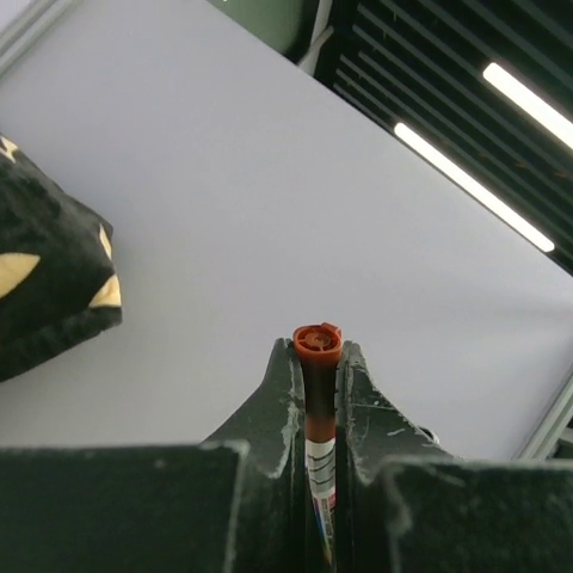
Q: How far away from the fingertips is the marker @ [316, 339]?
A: 1.4 cm
